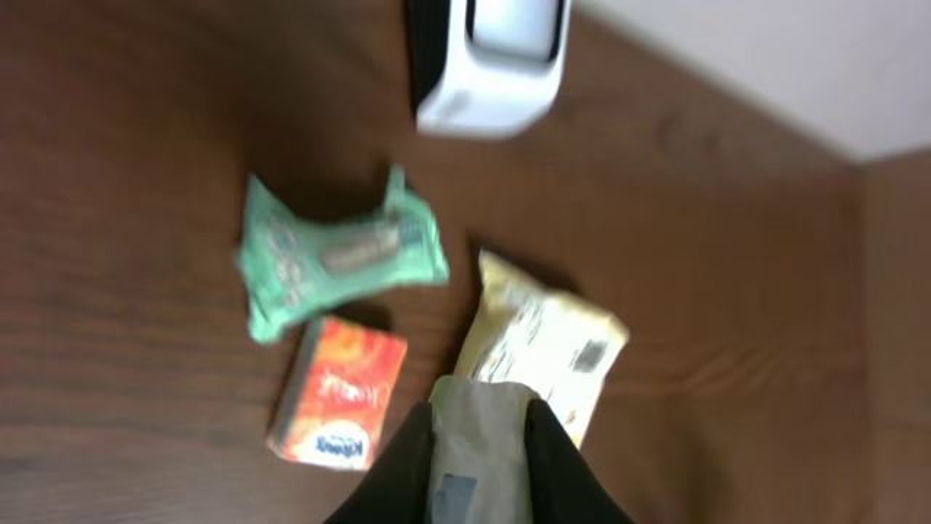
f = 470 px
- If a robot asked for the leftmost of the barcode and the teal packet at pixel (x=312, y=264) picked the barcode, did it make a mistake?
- yes
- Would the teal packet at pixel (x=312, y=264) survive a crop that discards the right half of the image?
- yes
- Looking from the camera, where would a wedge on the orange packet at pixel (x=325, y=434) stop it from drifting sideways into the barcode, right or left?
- right
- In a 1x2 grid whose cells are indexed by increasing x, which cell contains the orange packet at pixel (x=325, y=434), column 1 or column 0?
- column 0
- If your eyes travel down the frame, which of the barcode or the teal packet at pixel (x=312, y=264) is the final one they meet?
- the barcode
